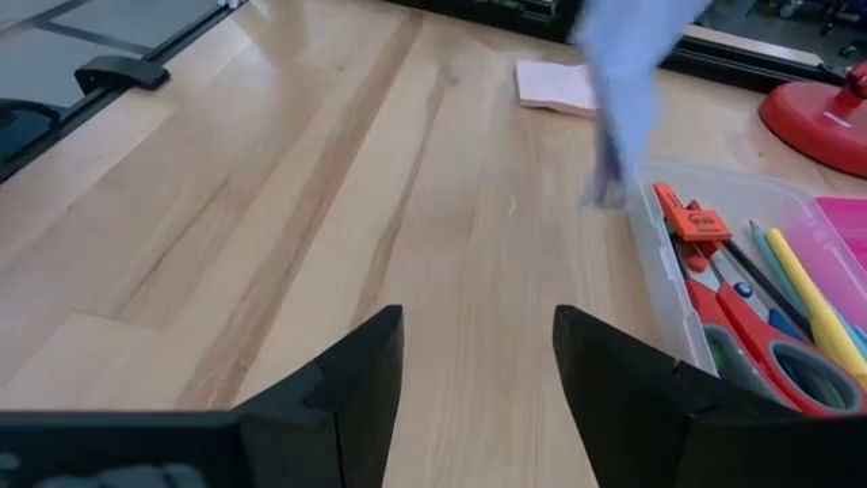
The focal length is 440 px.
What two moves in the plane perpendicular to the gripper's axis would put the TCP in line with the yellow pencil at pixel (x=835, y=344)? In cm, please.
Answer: 21.4 cm to the right and 8.3 cm down.
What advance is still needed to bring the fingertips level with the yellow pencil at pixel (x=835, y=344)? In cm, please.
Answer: 11.4 cm.
